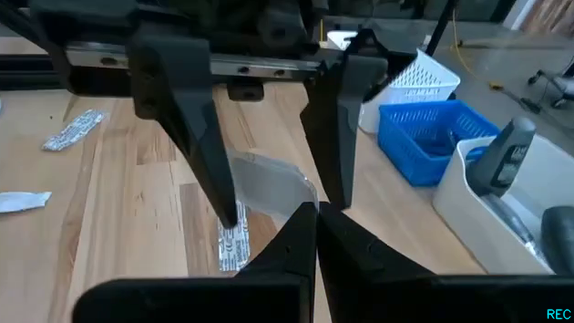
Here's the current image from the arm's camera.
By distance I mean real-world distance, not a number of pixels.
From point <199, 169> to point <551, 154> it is 0.402 m.
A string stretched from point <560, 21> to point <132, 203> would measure 6.179 m.
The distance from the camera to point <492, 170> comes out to 0.312 m.
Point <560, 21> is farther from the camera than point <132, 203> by 4.001 m.
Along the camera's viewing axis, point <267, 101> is 0.479 m out.
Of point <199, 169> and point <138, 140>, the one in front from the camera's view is point <199, 169>.
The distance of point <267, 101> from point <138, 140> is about 0.201 m.
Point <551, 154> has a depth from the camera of 0.334 m.
